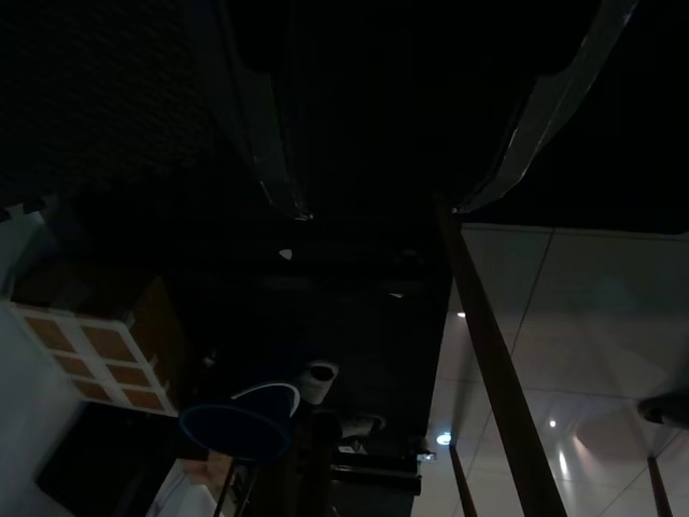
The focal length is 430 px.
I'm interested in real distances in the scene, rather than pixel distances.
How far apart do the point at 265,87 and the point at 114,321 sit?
3.208 ft

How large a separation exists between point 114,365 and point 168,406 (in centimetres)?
18.1

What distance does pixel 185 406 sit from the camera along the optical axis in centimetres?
116.2

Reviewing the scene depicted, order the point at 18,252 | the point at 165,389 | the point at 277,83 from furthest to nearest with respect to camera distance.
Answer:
1. the point at 165,389
2. the point at 18,252
3. the point at 277,83

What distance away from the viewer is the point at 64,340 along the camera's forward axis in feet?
3.160

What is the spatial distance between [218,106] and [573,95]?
0.196 feet

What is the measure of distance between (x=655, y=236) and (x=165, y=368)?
1.179m

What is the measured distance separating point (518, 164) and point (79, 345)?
110.2cm

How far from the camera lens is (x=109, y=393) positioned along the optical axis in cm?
108.7

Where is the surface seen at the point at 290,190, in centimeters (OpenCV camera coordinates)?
(-1.1, -1.6, 8.9)

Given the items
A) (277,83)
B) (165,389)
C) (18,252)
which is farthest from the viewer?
(165,389)

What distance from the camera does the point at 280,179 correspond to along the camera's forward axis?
0.086 metres

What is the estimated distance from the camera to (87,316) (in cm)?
91.6

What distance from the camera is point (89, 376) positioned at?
1043 mm

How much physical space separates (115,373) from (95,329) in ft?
0.502

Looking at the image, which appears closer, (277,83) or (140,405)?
(277,83)

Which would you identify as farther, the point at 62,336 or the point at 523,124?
the point at 62,336

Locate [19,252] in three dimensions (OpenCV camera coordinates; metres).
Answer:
(-0.691, -0.036, 0.920)

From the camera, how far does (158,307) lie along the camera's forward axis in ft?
3.388

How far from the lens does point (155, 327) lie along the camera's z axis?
3.339 feet

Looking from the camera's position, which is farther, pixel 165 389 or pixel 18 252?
pixel 165 389

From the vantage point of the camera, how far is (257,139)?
0.255ft

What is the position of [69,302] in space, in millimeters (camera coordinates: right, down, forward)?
(-595, 71, 936)
